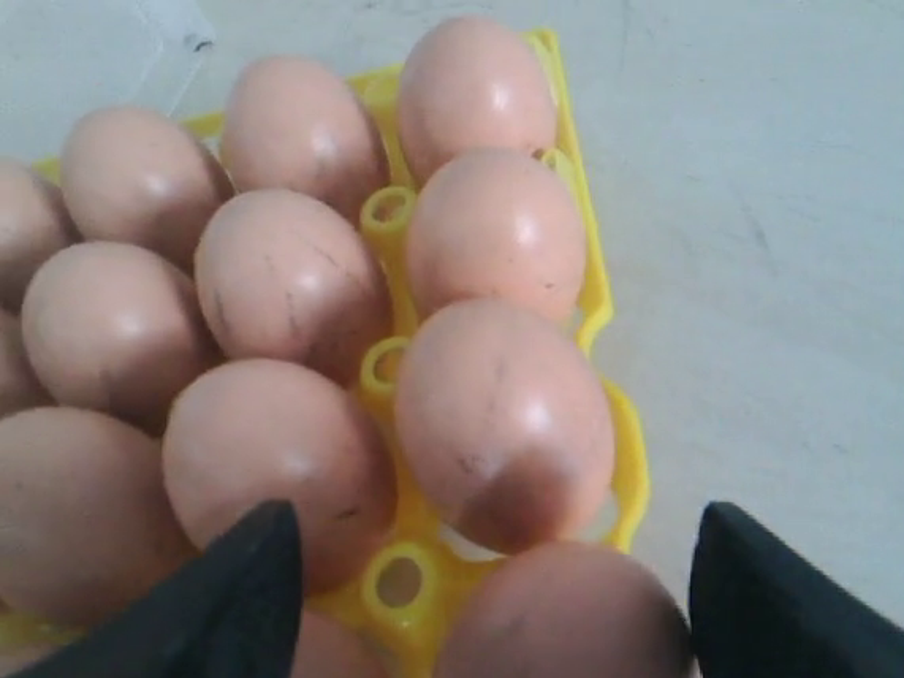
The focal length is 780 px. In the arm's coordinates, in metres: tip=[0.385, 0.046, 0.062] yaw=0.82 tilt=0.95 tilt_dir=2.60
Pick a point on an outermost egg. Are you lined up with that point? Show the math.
Outermost egg: pixel (554, 658)
Where the gripper would land if it went straight down: (503, 557)
Offset right in the picture ≈ 0.009 m
Offset up in the picture ≈ -0.017 m
Picture right, in the arm's axes = (cos(yaw), sin(yaw)) = (cos(0.82), sin(0.82)) = (0.682, 0.731)
Picture up, in the arm's axes = (-sin(yaw), cos(yaw)) = (-0.731, 0.682)
Move = offset right × picture right + offset up × picture up = 0.009 × (0.682, 0.731) + (-0.017) × (-0.731, 0.682) = (0.019, -0.005) m
Goal = tip + move = (0.385, 0.046) + (0.019, -0.005) = (0.404, 0.041) m
Length of the move = √(0.019² + (-0.005)²) = 0.01965 m
Lined up (within 0.02 m)? 0.01965 < 0.02, so yes
